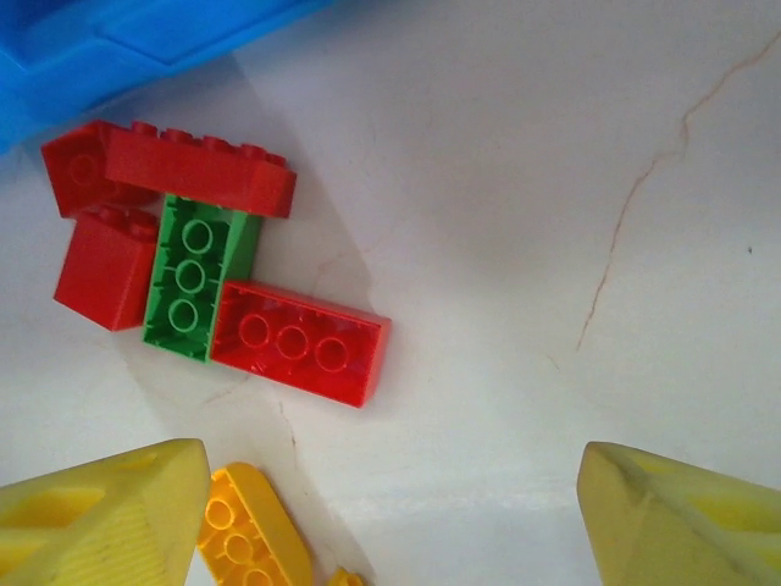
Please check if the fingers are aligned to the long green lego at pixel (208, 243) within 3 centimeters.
no
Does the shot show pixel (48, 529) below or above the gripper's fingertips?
below
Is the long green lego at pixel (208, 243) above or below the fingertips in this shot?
above
